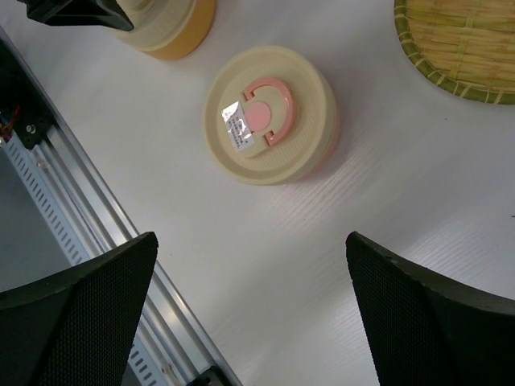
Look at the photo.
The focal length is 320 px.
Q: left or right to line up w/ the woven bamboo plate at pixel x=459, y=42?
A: right
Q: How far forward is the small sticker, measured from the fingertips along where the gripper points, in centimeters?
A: 14.6
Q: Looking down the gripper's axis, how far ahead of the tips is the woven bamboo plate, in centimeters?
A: 17.4
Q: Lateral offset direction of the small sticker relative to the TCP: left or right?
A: left
